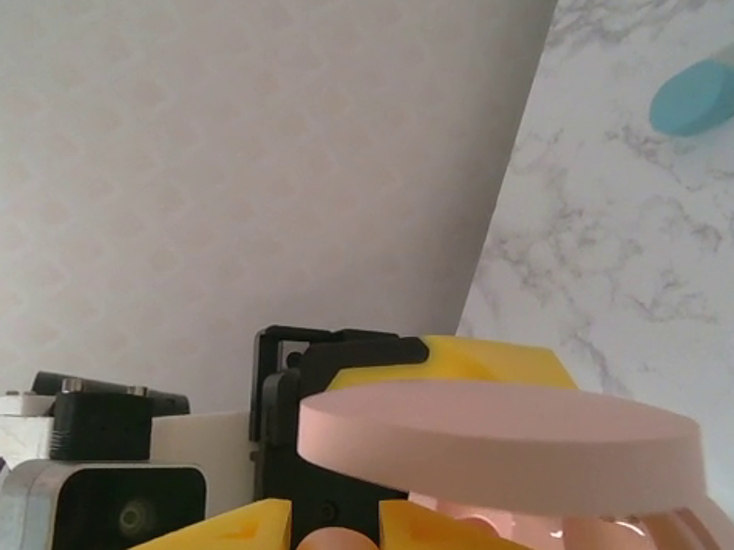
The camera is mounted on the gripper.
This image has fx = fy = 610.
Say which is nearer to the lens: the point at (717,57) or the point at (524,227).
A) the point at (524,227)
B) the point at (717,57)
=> B)
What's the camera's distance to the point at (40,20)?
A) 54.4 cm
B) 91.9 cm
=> A)
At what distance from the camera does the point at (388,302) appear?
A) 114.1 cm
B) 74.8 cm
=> B)
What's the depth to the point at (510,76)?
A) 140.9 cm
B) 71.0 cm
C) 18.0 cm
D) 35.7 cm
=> B)
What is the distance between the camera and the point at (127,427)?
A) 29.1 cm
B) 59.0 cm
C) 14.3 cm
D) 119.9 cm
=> C)
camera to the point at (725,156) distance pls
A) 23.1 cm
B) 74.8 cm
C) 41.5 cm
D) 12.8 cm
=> C)
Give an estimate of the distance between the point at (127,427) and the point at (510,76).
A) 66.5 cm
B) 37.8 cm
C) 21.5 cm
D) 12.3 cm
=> A)
